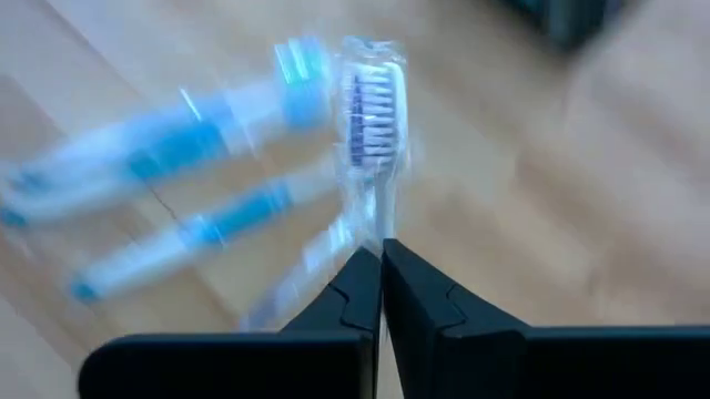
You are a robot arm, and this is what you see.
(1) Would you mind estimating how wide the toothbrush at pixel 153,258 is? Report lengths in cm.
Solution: Roughly 2.0 cm
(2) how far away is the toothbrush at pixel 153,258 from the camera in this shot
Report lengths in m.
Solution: Roughly 0.190 m
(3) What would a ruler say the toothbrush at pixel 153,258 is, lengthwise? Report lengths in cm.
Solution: Roughly 15.3 cm
